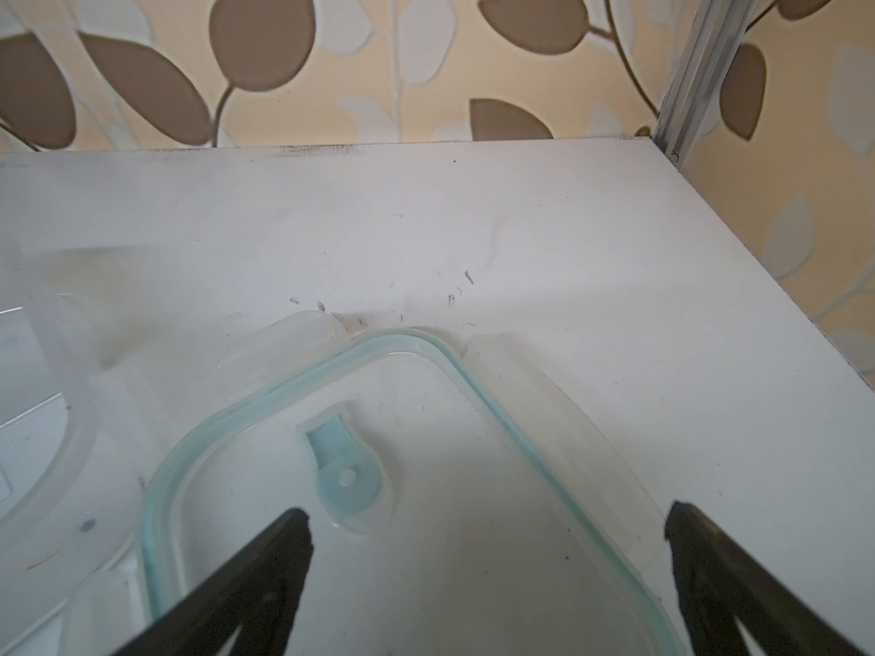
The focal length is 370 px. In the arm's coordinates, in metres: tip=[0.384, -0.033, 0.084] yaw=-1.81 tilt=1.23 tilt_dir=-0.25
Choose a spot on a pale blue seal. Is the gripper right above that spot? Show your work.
Pale blue seal: pixel (405, 454)
Spot straight below the gripper: (478, 594)
Gap right in the image ≈ -0.038 m
Gap up in the image ≈ 0.054 m
Image right, in the arm's axes = (cos(yaw), sin(yaw)) = (cos(-1.81), sin(-1.81)) = (-0.237, -0.972)
Image up, in the arm's axes = (-sin(yaw), cos(yaw)) = (0.972, -0.237)
Move = gap right * image right + gap up * image up = -0.038 * (-0.237, -0.972) + 0.054 * (0.972, -0.237) = (0.061, 0.024) m
New position = tip + move = (0.384, -0.033) + (0.061, 0.024) = (0.445, -0.009) m
Length of the move = sqrt(0.061^2 + 0.024^2) = 0.066 m
Lined up (within 0.02 m)? 0.066 >= 0.02, so no
